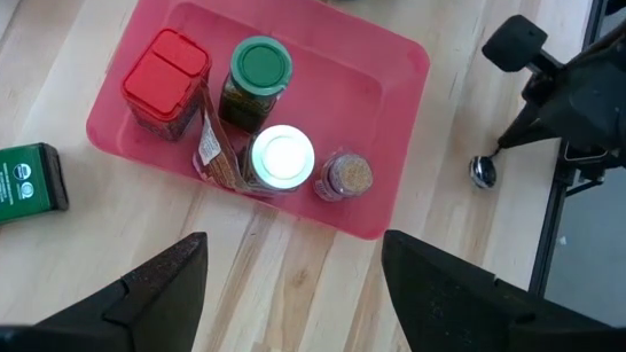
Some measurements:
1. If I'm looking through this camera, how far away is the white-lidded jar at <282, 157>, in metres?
About 0.26 metres.
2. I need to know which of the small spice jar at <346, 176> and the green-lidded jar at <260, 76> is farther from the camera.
The small spice jar.
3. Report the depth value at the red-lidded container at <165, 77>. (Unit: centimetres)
About 27 centimetres.
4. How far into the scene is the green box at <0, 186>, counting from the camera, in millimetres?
About 291 millimetres.
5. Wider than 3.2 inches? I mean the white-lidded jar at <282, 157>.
No.
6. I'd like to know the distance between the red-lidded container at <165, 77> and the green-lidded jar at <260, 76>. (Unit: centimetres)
About 7 centimetres.
